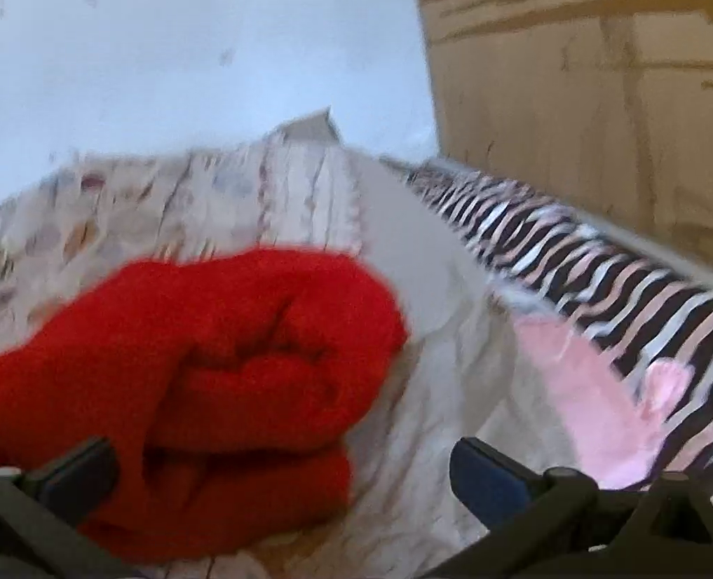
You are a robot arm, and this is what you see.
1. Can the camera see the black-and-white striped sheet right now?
Yes
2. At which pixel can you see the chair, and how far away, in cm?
Chair not visible
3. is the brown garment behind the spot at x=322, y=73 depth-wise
Not found
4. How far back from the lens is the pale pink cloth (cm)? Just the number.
30.8
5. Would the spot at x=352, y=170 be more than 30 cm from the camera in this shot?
Yes
